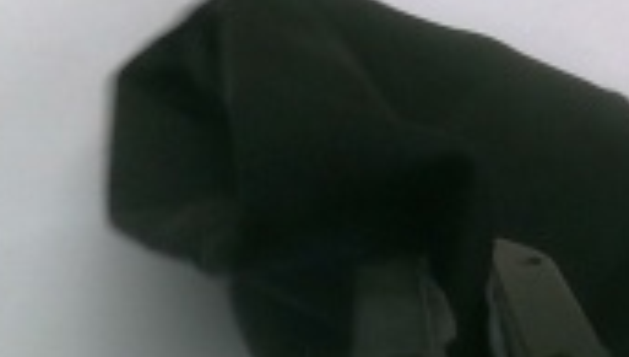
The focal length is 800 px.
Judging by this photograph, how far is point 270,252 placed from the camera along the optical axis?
12.6cm

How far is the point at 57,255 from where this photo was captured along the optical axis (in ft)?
0.558

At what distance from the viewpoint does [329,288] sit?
4.76 inches

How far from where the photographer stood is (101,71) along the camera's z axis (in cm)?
19.7

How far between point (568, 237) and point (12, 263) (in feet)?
0.411

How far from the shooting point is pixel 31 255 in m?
0.169

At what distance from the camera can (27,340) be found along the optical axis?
0.522ft

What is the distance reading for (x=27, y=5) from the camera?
0.203m

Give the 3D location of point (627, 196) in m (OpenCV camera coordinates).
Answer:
(0.079, 0.005, 0.197)

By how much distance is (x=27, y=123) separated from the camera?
0.186 meters

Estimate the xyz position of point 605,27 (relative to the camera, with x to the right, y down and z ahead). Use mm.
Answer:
(91, -47, 248)

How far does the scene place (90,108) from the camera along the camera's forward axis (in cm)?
19.1

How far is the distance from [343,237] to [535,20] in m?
0.147

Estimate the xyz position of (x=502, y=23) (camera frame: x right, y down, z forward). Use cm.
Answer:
(5.6, -4.5, 23.8)
